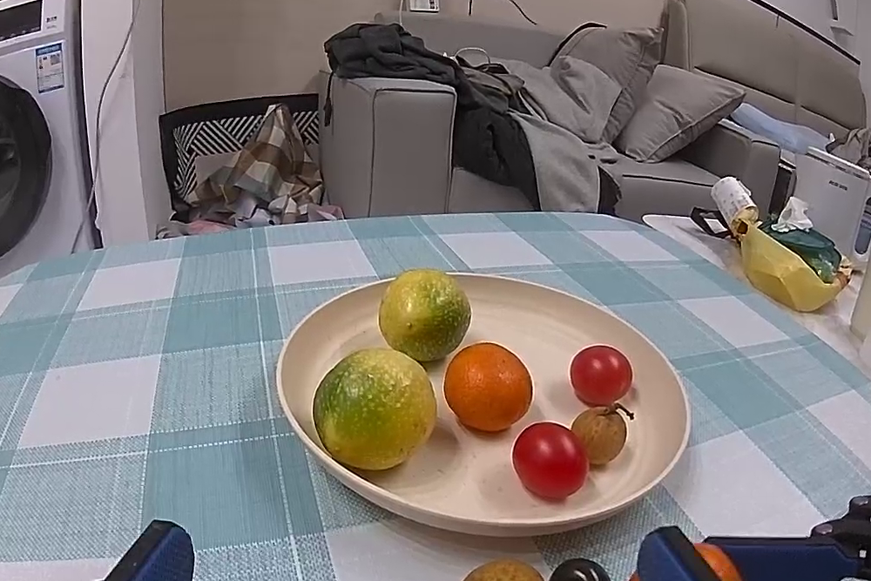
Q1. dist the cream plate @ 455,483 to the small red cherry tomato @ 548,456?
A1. approx. 4.1 centimetres

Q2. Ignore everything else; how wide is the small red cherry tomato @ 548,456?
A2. approx. 2.8 centimetres

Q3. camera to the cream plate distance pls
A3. approx. 21.8 centimetres

